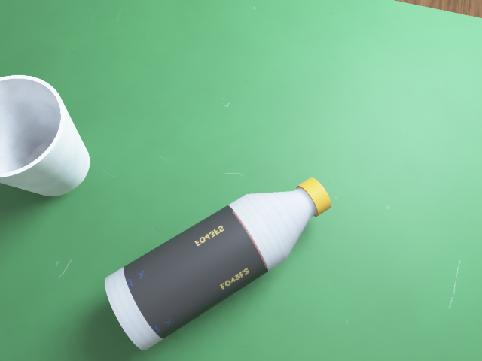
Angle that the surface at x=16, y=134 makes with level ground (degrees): 81 degrees
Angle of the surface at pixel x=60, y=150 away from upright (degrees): 9 degrees
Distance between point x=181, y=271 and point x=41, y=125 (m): 0.199 meters
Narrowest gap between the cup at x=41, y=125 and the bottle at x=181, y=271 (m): 0.092 meters
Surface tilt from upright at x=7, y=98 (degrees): 9 degrees
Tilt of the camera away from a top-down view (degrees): 20 degrees
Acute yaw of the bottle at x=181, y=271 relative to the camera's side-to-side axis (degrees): 32 degrees
